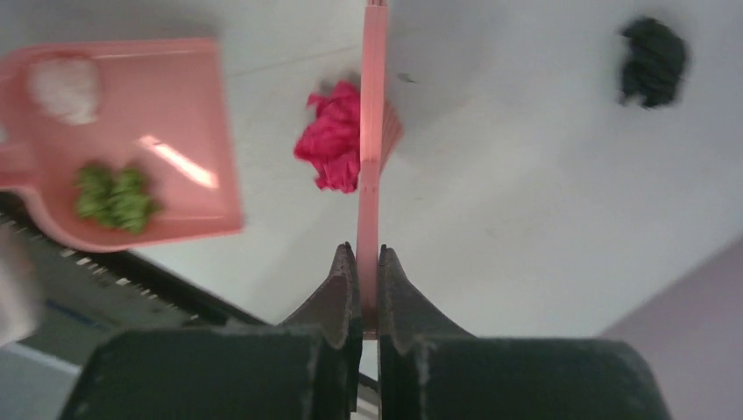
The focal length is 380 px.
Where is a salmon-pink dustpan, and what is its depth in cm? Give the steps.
Pixel: (159, 131)
Edge pixels: (99, 42), (127, 248)
Apparent size = sqrt((127 - 99)^2 + (248 - 42)^2) = 208 px
Real size: about 14.1 cm
Depth = focal length * real size / apparent size = 380 * 14.1 / 208 = 25.8 cm
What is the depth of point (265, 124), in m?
0.28
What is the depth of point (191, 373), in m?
0.03
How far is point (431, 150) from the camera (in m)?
0.30
